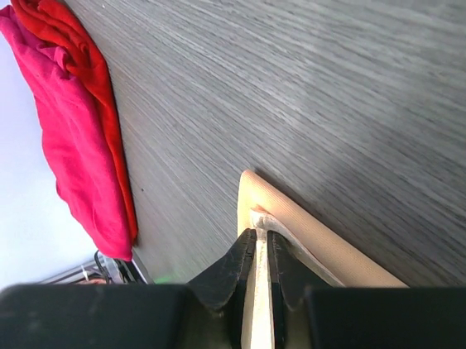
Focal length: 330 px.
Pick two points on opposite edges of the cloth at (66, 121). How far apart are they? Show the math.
Physical span ≈ 24.8 cm
Edges: (37, 39), (115, 257)
Apparent span = √((115 - 37)² + (257 - 39)²) = 232 px
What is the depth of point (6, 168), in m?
0.534
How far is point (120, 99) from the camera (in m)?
0.270
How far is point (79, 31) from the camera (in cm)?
27.7
